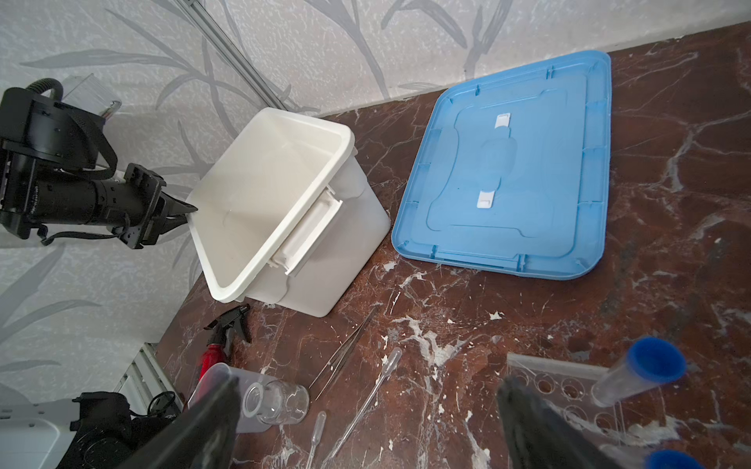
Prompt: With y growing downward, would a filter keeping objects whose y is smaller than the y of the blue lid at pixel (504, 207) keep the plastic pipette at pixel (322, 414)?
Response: no

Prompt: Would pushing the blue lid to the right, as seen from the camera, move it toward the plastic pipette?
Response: no

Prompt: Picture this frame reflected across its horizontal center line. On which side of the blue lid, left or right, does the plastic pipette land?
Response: left

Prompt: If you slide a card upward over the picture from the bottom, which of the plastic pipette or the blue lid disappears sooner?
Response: the plastic pipette

